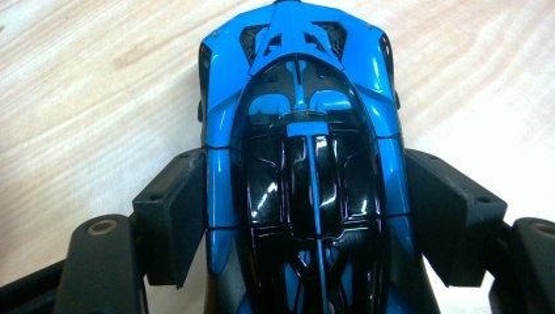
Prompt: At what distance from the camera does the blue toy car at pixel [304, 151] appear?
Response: 76 mm.

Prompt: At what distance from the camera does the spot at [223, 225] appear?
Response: 80 mm.

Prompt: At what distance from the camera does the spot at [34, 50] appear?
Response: 138 mm.

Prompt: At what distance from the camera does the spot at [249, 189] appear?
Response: 78 mm.

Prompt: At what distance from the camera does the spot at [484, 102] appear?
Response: 128 mm.

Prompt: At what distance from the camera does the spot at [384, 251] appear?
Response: 75 mm.

